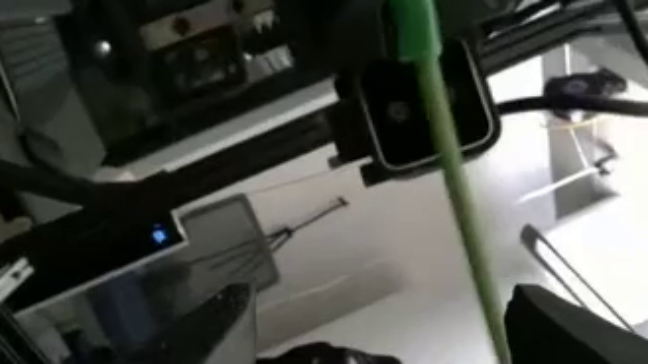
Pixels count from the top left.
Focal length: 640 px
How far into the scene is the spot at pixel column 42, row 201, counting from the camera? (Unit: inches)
37.1 in
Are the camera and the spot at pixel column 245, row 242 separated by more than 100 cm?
yes
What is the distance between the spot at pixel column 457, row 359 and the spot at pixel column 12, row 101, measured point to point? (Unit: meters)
2.939 m
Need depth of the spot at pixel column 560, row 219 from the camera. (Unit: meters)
3.380 m
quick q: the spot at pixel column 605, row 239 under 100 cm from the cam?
no
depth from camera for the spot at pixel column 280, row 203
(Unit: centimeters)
327.9 cm
